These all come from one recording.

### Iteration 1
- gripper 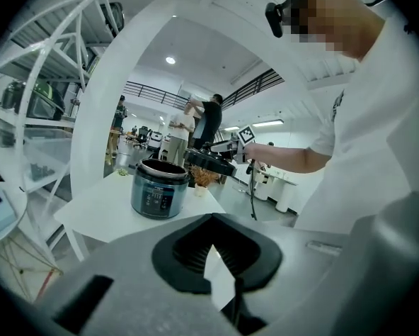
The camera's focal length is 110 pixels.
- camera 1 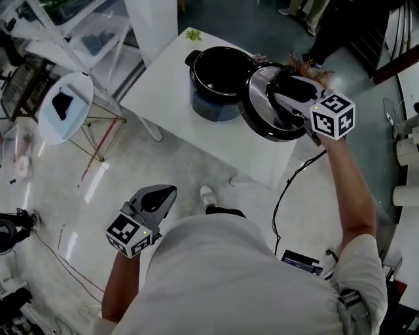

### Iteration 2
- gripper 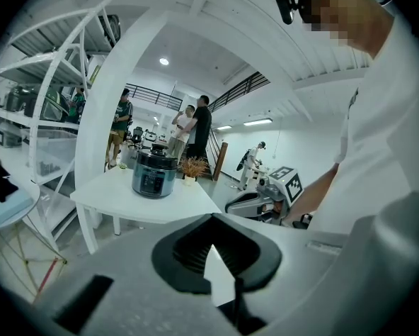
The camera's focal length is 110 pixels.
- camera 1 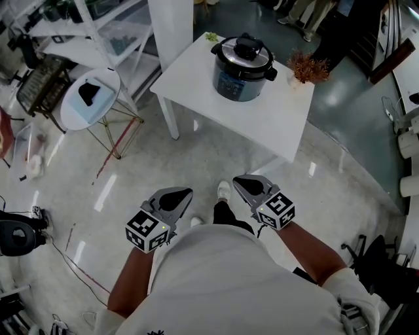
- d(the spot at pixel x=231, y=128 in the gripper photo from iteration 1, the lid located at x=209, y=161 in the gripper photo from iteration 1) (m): 5.06
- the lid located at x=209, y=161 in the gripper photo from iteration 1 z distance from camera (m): 0.36
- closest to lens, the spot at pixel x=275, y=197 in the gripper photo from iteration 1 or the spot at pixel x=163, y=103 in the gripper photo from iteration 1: spot at pixel x=275, y=197 in the gripper photo from iteration 1
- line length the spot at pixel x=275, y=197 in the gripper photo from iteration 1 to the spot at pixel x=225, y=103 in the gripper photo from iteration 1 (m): 4.45
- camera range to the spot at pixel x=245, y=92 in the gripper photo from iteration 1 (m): 3.20
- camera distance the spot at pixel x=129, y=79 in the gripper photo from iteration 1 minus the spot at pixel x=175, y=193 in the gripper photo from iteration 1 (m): 3.58
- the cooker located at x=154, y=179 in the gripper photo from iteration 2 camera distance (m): 0.50
